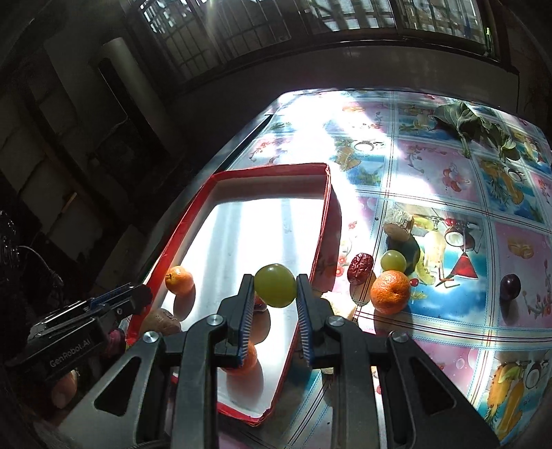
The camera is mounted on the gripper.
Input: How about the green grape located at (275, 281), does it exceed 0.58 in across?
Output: yes
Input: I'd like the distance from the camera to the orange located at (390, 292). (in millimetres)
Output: 140
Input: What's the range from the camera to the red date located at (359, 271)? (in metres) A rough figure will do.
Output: 0.17
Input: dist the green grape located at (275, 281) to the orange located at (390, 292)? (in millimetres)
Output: 95
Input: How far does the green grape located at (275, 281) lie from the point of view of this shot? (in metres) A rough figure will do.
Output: 0.11
